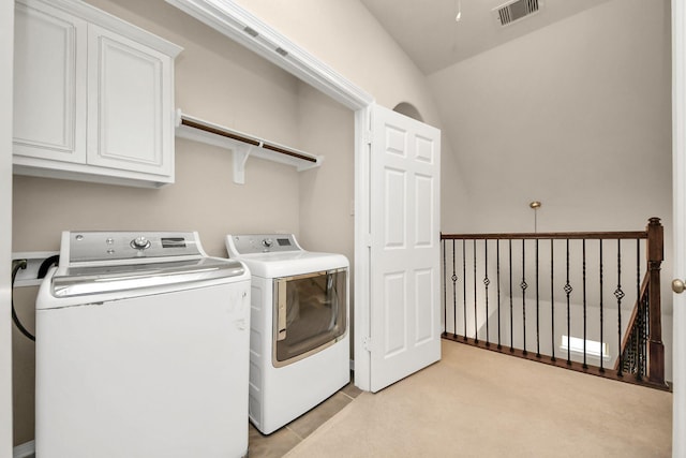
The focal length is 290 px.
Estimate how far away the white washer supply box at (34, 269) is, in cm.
139.1
